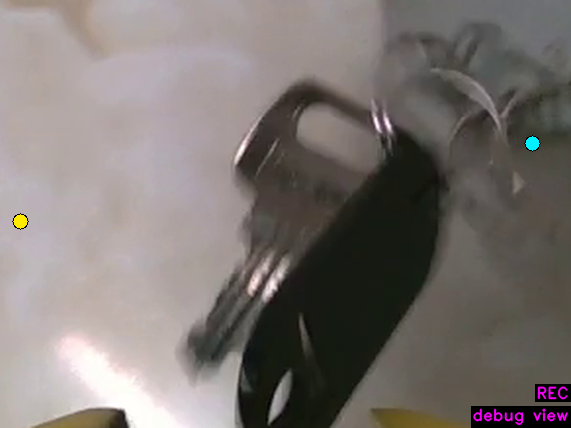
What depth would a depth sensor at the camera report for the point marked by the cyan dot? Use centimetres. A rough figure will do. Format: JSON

{"answer_cm": 12}

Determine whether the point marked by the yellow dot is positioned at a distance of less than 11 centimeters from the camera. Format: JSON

{"answer": false}

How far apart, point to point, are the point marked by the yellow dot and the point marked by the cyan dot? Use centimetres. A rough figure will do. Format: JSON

{"answer_cm": 10}

